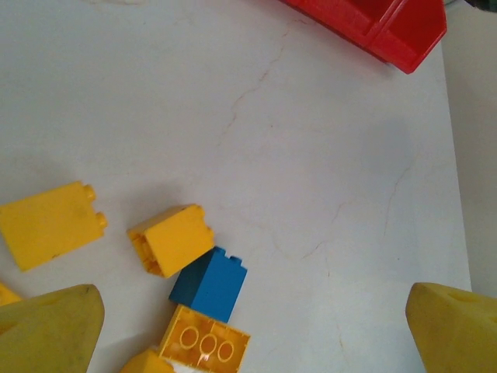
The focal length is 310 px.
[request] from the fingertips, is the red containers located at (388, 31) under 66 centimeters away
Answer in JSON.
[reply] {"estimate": true}
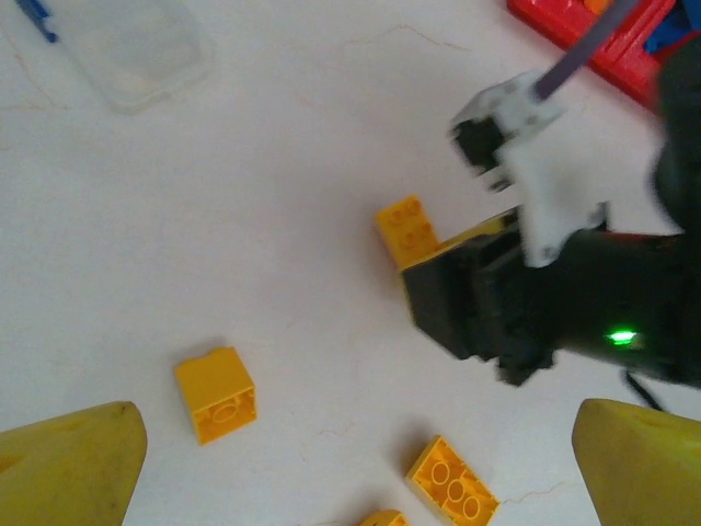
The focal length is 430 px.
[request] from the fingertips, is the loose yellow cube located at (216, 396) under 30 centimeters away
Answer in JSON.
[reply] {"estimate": true}
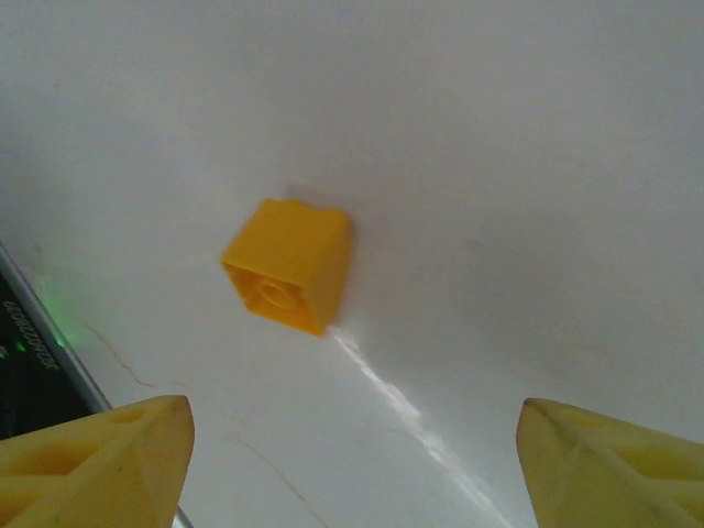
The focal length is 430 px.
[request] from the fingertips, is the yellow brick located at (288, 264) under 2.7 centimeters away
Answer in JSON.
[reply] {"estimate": false}
